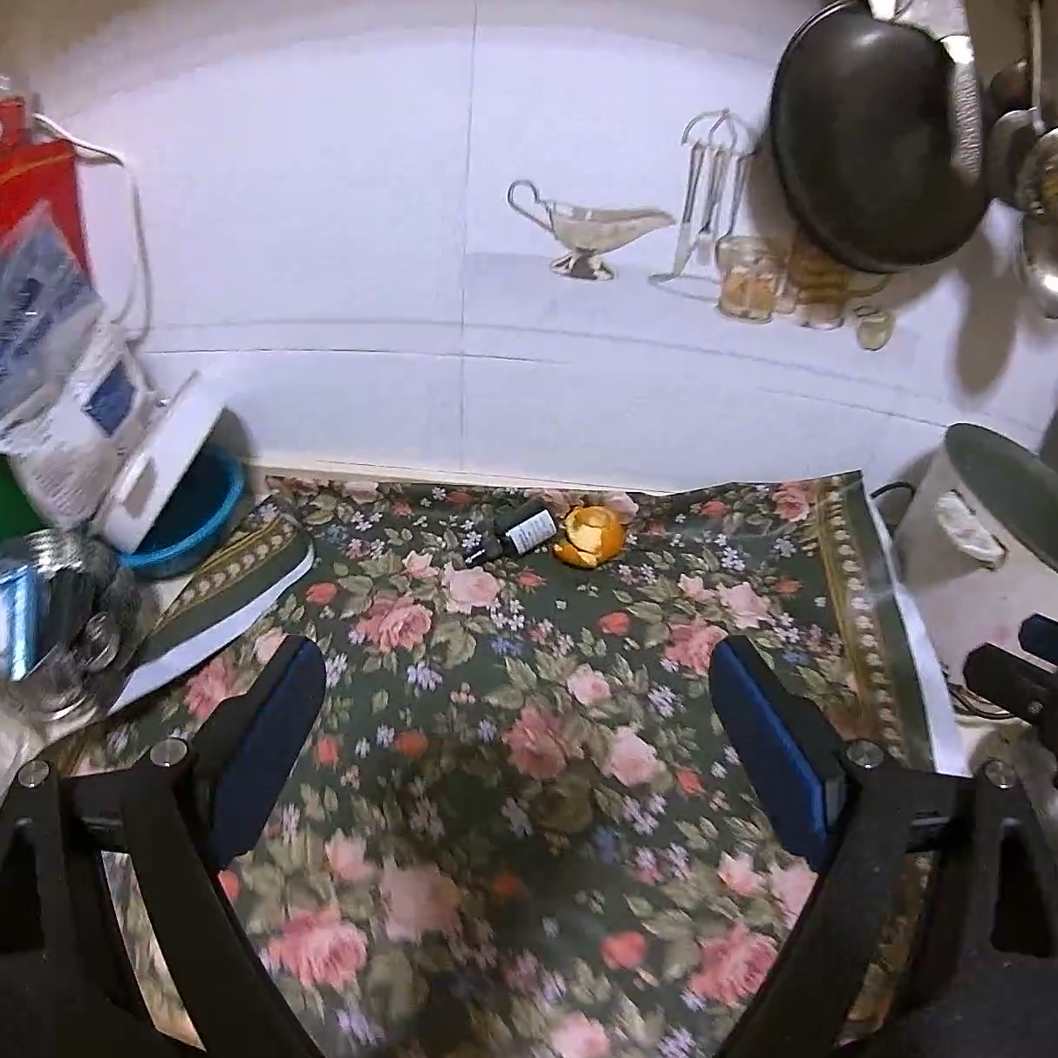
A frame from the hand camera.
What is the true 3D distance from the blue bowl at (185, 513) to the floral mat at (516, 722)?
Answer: Estimated: 0.370 meters.
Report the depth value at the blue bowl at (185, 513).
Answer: Roughly 0.459 meters from the viewpoint.
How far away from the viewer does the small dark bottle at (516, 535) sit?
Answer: The small dark bottle at (516, 535) sits about 0.493 meters away.
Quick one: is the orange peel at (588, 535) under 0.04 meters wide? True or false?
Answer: False.
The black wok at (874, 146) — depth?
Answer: Roughly 0.251 meters from the viewpoint.
